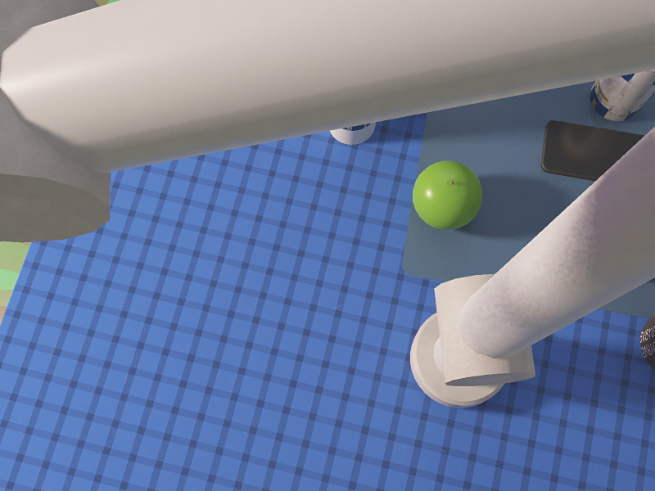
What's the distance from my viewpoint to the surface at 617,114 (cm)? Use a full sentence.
The camera sees the surface at 617,114 at a depth of 97.3cm.
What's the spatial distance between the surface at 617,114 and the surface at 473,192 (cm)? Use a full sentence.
The Euclidean distance from the surface at 617,114 to the surface at 473,192 measures 23.0cm.
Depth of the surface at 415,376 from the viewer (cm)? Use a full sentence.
In this image, the depth of the surface at 415,376 is roughly 88.9cm.
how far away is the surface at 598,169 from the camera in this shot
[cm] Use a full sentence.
The surface at 598,169 lies at roughly 96.8cm from the camera.
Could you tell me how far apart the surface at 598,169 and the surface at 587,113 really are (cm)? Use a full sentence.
Measured in 3D, the distance from the surface at 598,169 to the surface at 587,113 is 8.1cm.
